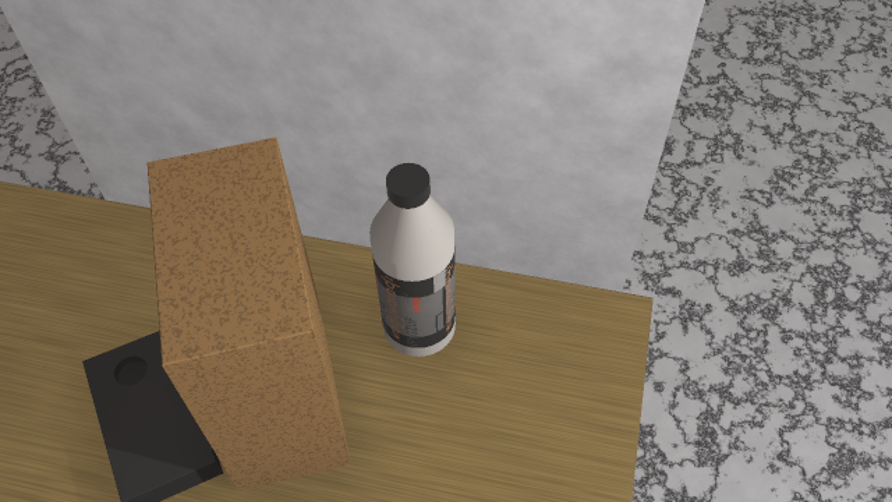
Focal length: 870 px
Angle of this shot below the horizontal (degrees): 55°
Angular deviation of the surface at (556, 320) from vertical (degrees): 90°
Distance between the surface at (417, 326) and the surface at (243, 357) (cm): 20.4 cm
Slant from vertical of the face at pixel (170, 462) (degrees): 90°
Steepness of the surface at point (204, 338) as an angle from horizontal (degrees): 0°
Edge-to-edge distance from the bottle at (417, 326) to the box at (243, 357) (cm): 4.9 cm
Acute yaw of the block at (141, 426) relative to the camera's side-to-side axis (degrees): 64°
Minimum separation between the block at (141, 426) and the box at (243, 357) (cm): 1.0 cm
